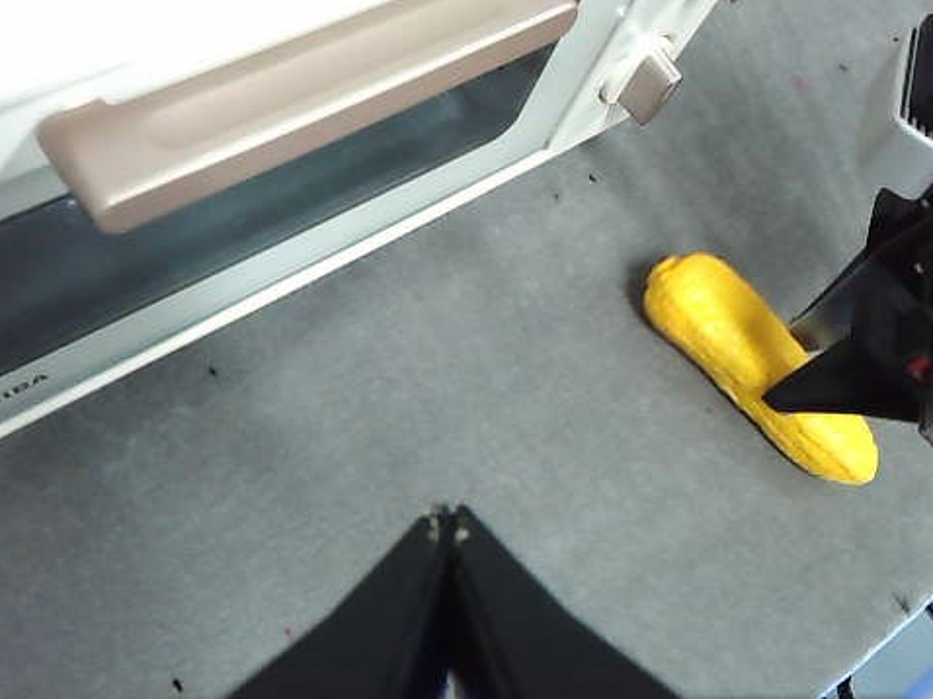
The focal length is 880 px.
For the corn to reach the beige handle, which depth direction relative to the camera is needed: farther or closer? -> Closer
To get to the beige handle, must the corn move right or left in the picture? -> Left
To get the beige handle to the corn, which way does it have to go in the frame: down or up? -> Down
